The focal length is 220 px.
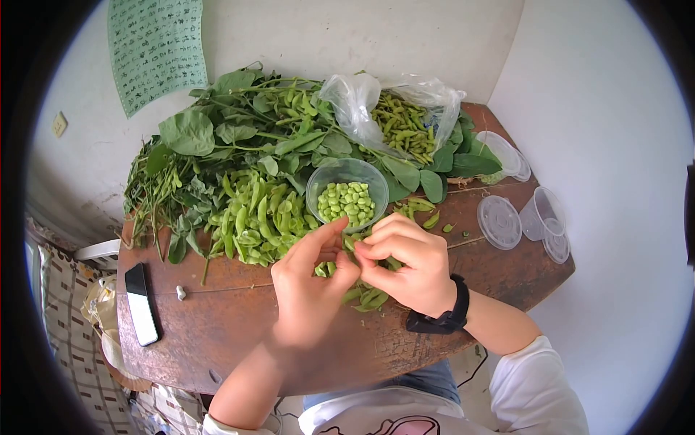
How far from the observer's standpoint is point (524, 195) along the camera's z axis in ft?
1.43

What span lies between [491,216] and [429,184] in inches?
5.93

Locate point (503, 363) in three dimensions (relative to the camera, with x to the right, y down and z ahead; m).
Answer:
(0.216, 0.225, 0.233)

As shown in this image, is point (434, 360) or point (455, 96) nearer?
point (434, 360)

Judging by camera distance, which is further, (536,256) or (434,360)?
(536,256)

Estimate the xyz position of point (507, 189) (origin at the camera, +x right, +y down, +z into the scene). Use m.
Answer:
(0.332, -0.060, 0.433)

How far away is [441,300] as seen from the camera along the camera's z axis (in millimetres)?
212

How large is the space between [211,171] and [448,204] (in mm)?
443

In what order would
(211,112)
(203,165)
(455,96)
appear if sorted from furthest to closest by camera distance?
1. (455,96)
2. (203,165)
3. (211,112)

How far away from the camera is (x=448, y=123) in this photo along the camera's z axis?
1.334 ft

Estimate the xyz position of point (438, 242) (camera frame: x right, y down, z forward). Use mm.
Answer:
(73, 26, 206)

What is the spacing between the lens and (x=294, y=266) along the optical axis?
0.19m

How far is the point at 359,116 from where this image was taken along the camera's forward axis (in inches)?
11.72

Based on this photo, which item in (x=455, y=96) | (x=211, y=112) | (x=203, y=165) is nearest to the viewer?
(x=211, y=112)

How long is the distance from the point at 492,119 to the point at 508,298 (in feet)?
1.78

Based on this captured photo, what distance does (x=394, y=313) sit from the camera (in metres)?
0.31

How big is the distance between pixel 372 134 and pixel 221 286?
1.113 feet

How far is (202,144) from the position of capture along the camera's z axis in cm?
26.6

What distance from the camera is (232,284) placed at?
29.2 cm

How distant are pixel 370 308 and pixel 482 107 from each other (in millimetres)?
687

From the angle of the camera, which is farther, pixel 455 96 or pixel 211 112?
pixel 455 96

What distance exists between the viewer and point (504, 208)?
40.5 centimetres

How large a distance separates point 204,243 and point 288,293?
0.790 ft
